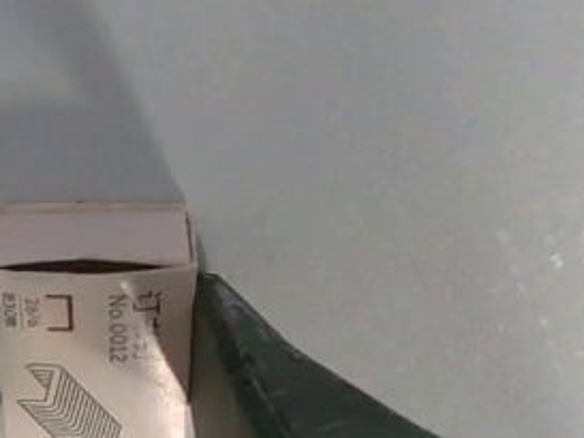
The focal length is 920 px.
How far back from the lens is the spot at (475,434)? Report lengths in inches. 7.1 inches
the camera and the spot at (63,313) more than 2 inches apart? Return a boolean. true
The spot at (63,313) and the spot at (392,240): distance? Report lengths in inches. 2.1 inches
